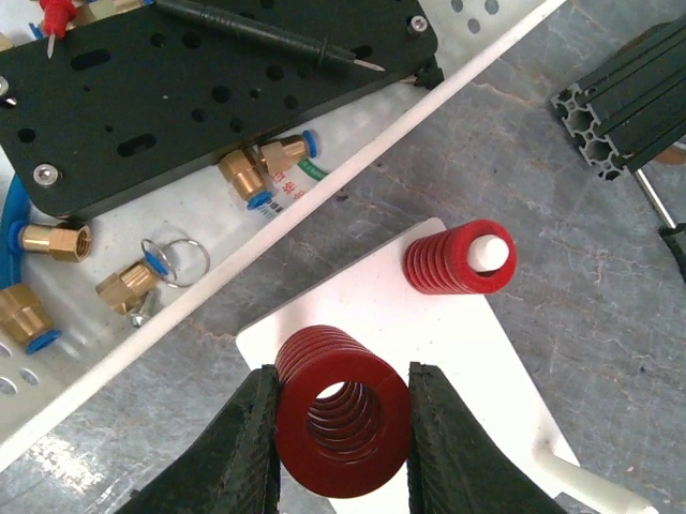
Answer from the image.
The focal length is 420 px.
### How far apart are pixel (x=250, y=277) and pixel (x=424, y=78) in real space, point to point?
14.8 cm

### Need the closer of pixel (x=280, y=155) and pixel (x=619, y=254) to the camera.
Pixel (x=280, y=155)

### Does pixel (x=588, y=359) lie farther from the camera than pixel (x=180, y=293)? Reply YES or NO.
YES

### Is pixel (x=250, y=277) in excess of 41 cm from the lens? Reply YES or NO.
NO

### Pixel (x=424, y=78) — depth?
23.7 cm

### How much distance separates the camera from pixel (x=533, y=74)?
26.5 cm

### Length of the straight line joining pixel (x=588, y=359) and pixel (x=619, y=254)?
7.1 cm

